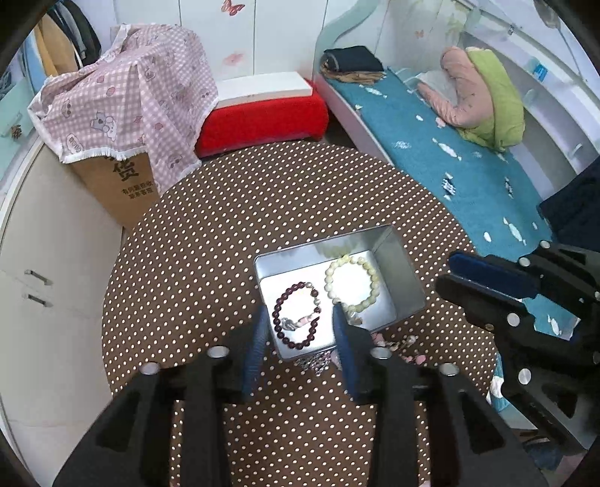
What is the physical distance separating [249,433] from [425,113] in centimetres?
148.1

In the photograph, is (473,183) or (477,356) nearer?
(477,356)

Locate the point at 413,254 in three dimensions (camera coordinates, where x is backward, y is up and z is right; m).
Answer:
(-0.292, -0.004, 0.153)

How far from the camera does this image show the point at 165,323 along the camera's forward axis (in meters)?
0.231

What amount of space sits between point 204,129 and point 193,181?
904 mm

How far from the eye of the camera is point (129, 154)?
545 mm

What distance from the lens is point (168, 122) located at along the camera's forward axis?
55.3cm

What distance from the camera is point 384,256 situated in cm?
25.5

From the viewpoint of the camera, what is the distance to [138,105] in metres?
0.454

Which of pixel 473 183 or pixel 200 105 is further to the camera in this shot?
pixel 200 105

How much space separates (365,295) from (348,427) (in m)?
0.157

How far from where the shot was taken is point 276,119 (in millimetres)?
1109

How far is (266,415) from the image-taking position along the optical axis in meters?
0.199

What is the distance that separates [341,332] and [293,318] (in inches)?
6.15

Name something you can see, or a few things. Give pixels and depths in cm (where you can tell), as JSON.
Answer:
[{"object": "metal tin", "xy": [399, 262], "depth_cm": 22.5}, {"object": "cream bead bracelet", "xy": [369, 270]}, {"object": "blue bed", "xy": [450, 157], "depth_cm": 84.7}, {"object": "pink checked cloth", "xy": [131, 105], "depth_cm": 43.7}, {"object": "dark red bead bracelet", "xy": [279, 305]}, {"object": "red stool", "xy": [259, 120], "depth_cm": 107.2}]

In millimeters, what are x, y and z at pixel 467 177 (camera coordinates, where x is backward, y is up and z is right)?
(-806, 331, 747)

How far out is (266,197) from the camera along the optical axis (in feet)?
1.026

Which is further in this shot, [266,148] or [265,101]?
[265,101]
